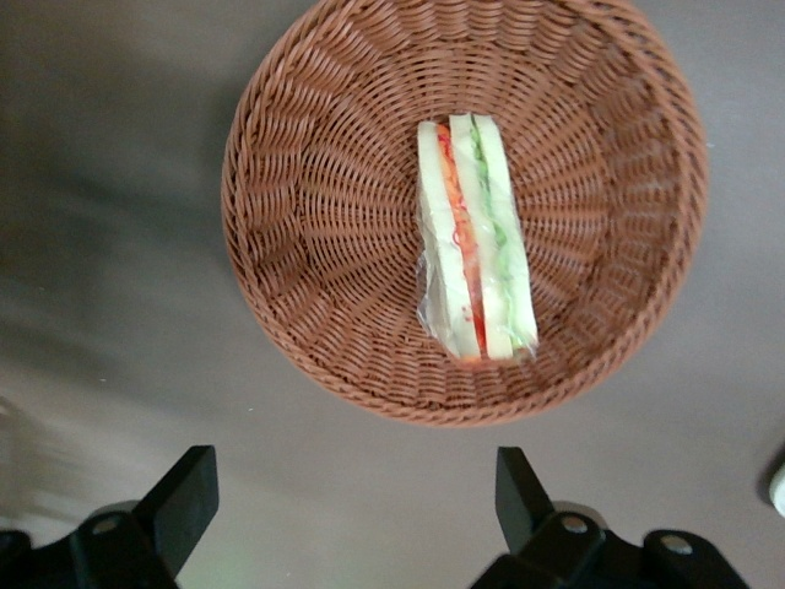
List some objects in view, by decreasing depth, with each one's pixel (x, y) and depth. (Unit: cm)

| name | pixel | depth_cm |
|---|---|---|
| brown wicker basket | [599, 122] | 30.4 |
| wrapped sandwich | [476, 302] | 25.1 |

